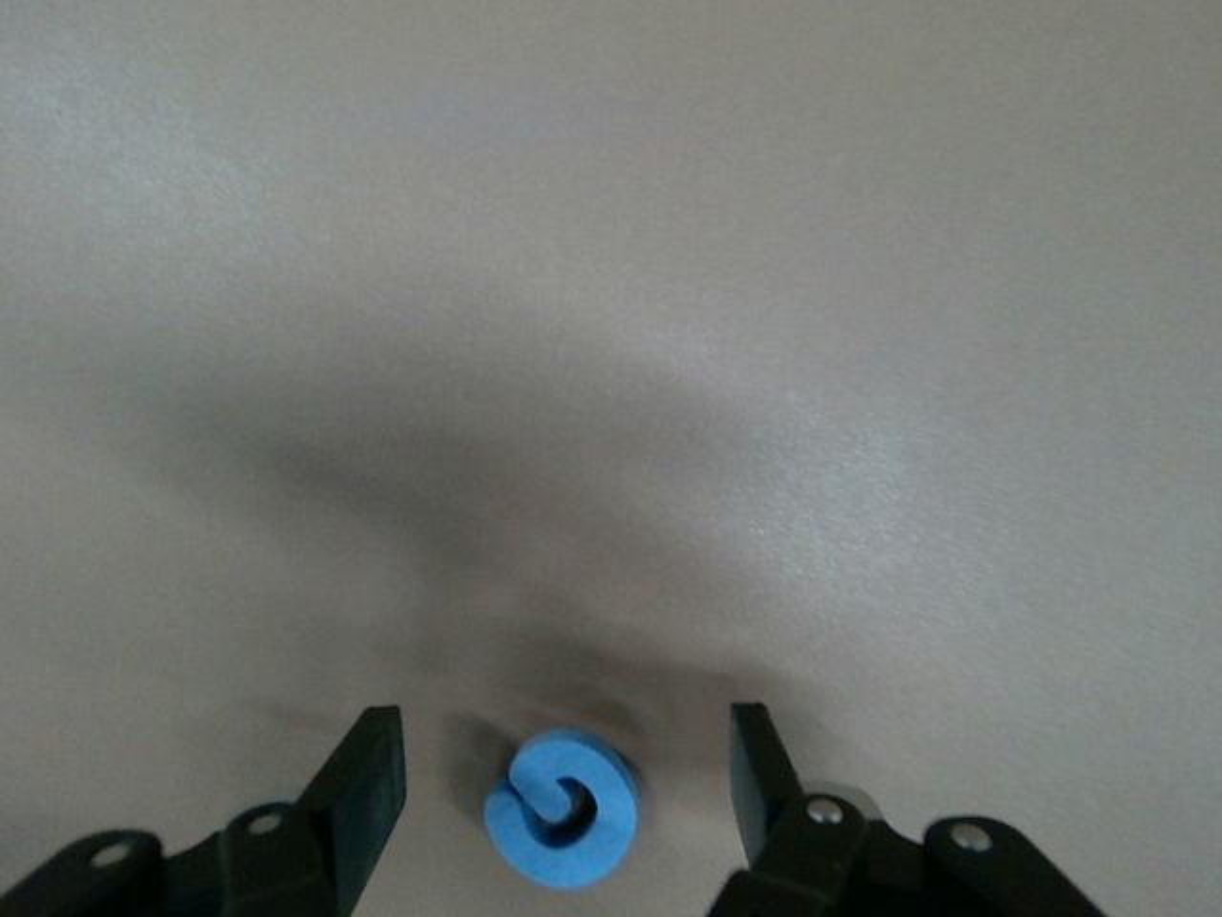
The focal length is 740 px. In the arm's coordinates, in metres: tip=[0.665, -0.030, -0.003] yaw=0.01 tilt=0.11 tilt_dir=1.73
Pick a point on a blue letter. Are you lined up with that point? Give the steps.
Blue letter: pixel (562, 809)
Where the gripper would land: (566, 730)
Error right in the picture ~ 0.000 m
Error up in the picture ~ -0.014 m
Picture right, in the arm's axes = (cos(yaw), sin(yaw)) = (cos(0.01), sin(0.01)) = (1.000, 0.010)
Picture up, in the arm's axes = (-sin(yaw), cos(yaw)) = (-0.010, 1.000)
Move = error right * picture right + error up * picture up = 0.000 * (1.000, 0.010) + (-0.014) * (-0.010, 1.000) = (0.000, -0.014) m
New position = tip + move = (0.665, -0.030) + (0.000, -0.014) = (0.665, -0.044) m
Length of the move = sqrt(0.000**2 + (-0.014)**2) = 0.014 m
Lined up (within 0.02 m)? 0.014 < 0.02, so yes
